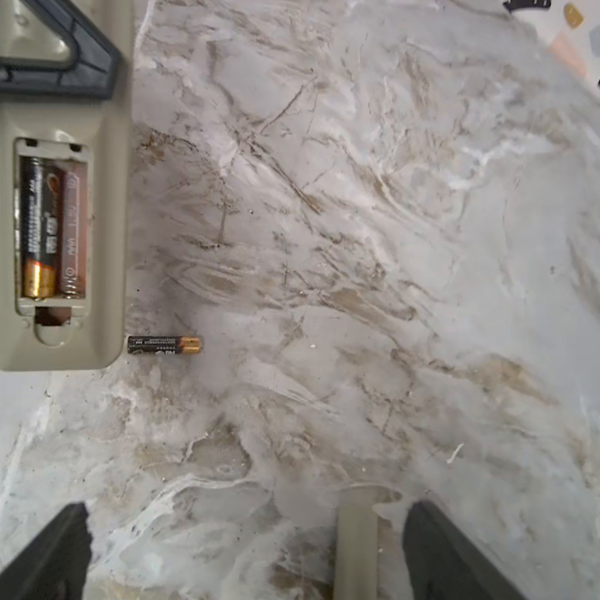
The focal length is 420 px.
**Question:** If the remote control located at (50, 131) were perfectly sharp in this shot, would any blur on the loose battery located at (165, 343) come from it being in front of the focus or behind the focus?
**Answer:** behind the focus

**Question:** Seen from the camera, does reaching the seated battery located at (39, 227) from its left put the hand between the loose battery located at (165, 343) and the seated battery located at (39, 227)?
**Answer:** no

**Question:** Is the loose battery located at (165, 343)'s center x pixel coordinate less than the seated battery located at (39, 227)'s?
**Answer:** no

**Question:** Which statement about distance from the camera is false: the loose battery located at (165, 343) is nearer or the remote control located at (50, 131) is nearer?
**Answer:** the loose battery is nearer

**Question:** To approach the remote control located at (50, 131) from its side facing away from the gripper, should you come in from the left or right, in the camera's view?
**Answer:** left

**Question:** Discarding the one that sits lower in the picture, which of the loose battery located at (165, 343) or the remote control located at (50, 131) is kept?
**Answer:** the remote control

